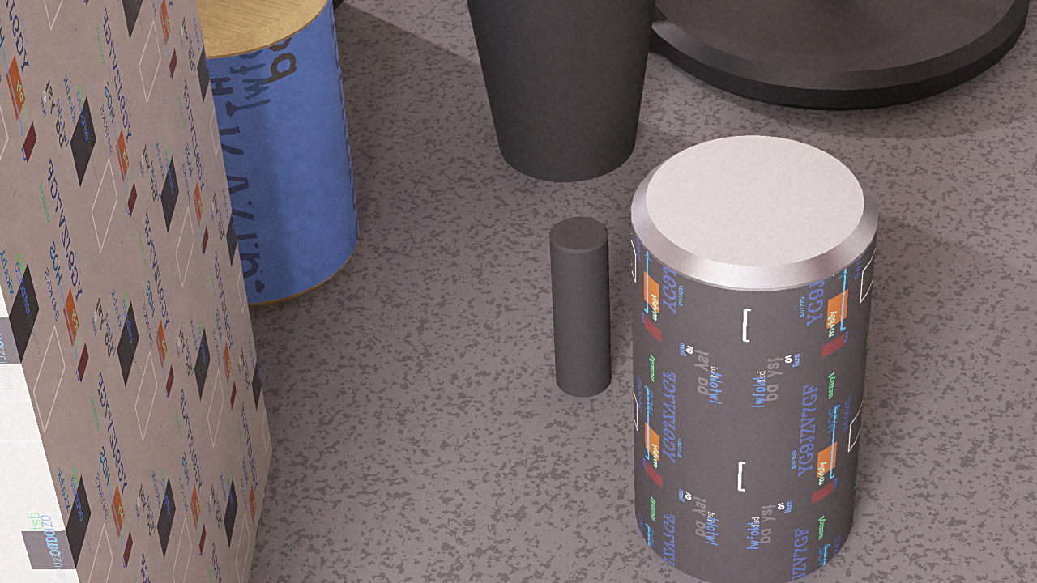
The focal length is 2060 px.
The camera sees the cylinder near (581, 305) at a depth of sixty-five centimetres.
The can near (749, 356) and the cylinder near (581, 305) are eleven centimetres apart.
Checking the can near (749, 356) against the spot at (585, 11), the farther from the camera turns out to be the spot at (585, 11).
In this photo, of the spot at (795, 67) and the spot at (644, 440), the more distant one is the spot at (795, 67).
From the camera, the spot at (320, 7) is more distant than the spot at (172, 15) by fourteen centimetres.
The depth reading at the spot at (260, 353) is seventy centimetres.
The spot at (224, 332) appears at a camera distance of fifty-eight centimetres.
